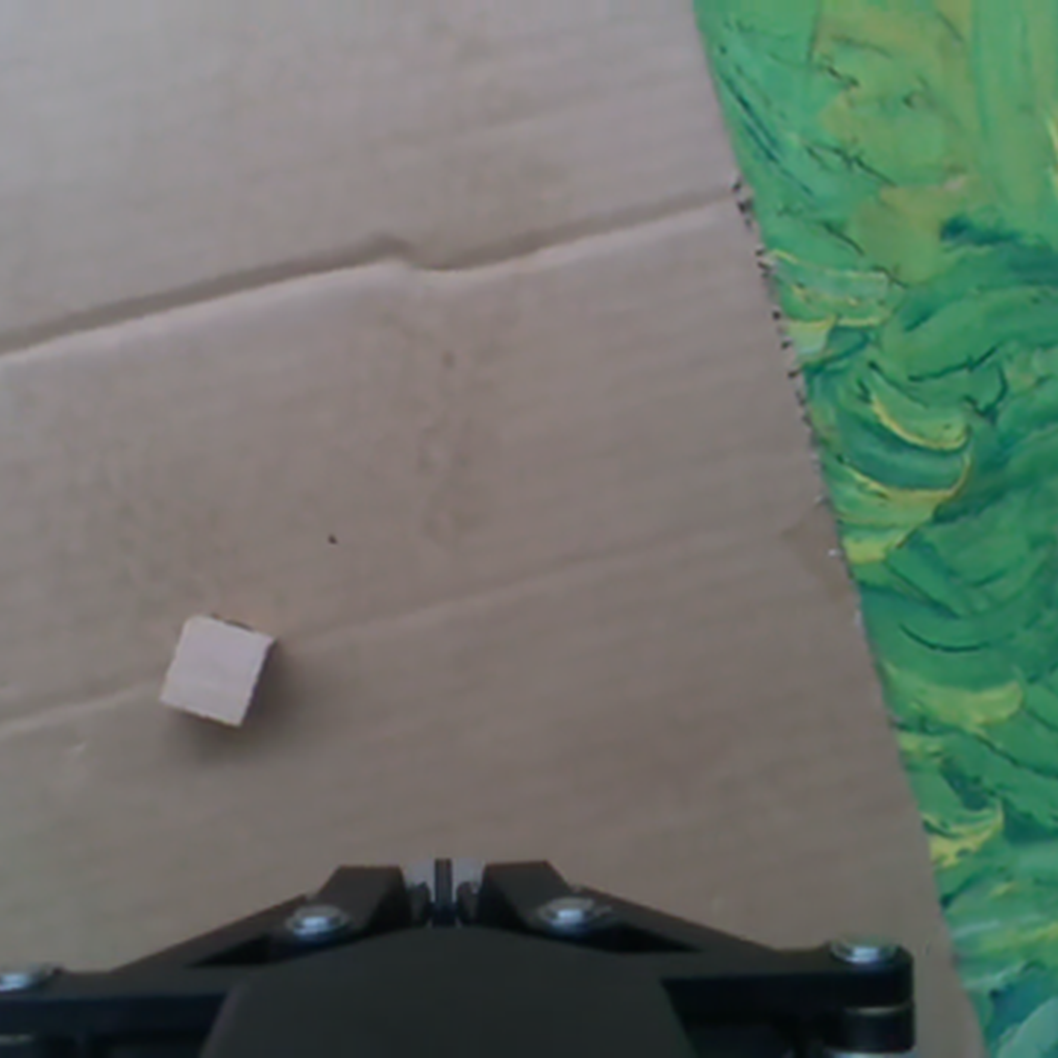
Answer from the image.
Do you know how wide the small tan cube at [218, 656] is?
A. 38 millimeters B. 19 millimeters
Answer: B. 19 millimeters
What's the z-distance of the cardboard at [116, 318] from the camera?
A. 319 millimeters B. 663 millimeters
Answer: A. 319 millimeters
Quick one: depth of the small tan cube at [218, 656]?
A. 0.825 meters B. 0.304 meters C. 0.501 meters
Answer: B. 0.304 meters
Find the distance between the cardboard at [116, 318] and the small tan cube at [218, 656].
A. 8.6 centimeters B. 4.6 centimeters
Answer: A. 8.6 centimeters
